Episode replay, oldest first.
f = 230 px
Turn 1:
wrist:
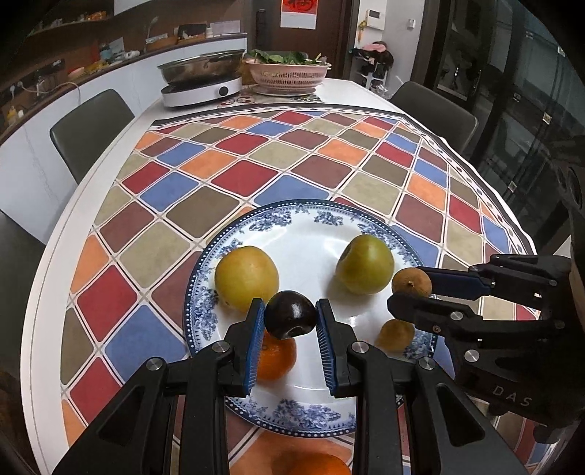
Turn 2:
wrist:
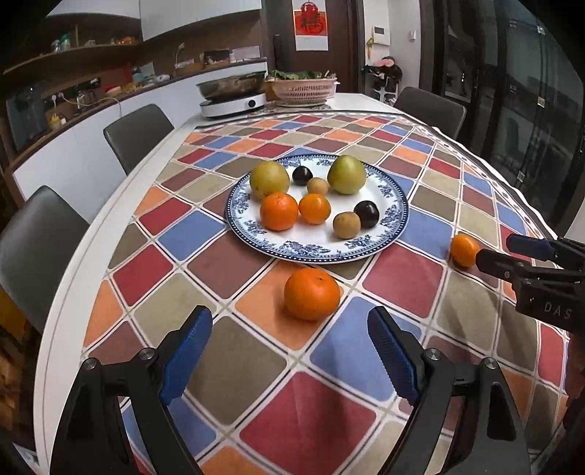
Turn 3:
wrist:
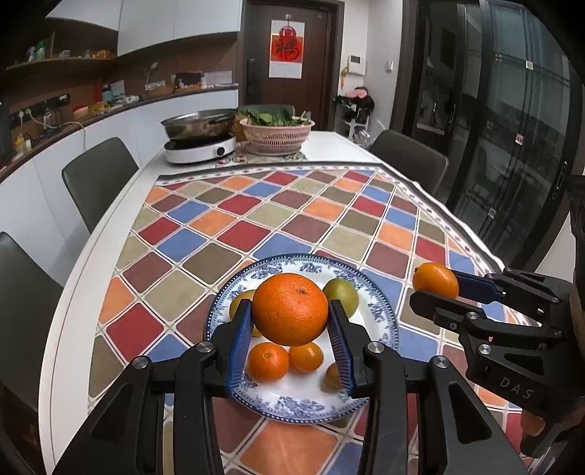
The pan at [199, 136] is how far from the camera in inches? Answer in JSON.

{"estimate_in": 23}

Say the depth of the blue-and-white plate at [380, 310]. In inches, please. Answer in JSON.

{"estimate_in": 10}

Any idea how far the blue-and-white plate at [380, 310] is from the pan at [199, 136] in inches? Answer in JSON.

{"estimate_in": 25}

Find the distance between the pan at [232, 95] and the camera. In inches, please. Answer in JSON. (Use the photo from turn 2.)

{"estimate_in": 24}

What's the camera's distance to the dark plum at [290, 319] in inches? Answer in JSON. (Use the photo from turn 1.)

{"estimate_in": 4}

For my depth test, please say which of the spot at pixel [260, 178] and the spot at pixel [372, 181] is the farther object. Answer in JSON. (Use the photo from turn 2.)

{"estimate": "spot at pixel [372, 181]"}

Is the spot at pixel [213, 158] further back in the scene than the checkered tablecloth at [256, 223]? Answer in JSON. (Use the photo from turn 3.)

{"estimate": true}

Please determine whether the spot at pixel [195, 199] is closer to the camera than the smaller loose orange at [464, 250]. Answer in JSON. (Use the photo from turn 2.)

{"estimate": false}

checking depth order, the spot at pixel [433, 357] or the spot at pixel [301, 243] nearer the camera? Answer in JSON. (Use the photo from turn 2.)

{"estimate": "spot at pixel [433, 357]"}

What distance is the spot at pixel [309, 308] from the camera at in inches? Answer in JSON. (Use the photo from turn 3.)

{"estimate_in": 4}

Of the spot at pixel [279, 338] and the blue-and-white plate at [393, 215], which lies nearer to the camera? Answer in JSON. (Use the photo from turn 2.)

{"estimate": "spot at pixel [279, 338]"}

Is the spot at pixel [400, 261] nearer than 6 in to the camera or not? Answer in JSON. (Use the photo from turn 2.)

{"estimate": false}

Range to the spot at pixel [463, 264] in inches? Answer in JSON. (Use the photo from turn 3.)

{"estimate_in": 13}

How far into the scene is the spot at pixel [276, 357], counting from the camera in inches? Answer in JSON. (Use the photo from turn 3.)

{"estimate_in": 7}

